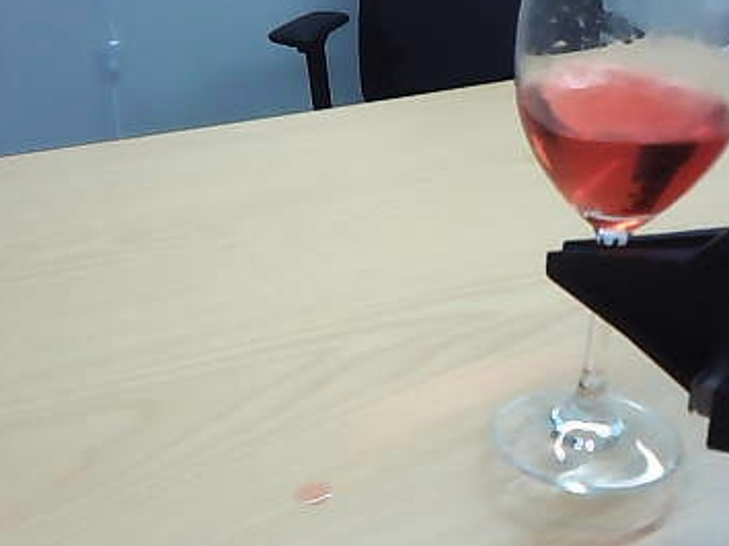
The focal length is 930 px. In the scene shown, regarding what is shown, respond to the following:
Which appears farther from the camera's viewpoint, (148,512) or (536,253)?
(536,253)

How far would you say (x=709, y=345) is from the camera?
297 mm

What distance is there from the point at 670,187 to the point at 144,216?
38.6 centimetres

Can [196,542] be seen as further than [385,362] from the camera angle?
No

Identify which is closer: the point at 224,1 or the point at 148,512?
the point at 148,512

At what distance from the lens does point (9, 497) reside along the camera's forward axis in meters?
0.35

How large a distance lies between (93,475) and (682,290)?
0.23 m

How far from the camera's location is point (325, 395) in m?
0.41

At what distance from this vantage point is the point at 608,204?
29.7 cm

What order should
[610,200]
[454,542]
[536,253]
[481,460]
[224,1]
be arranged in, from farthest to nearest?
1. [224,1]
2. [536,253]
3. [481,460]
4. [454,542]
5. [610,200]

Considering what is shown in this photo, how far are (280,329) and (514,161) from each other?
293 mm

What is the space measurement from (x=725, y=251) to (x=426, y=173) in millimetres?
394

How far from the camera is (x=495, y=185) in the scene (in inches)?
25.49

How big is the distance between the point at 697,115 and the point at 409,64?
164.0cm

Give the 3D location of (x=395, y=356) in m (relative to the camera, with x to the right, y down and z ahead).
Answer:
(0.015, 0.040, 0.444)

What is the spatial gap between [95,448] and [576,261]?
20.6 centimetres

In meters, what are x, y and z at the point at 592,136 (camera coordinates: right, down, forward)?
(0.069, -0.041, 0.283)

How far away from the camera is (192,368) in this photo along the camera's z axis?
0.43m

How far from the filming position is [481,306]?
0.49 m

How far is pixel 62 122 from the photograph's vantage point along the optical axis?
6.093 feet

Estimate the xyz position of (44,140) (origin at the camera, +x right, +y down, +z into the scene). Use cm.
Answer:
(-61.8, -25.4, 185.6)

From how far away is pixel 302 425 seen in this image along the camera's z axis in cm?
39.1

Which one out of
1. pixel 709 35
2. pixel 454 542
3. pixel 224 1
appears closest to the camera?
pixel 709 35
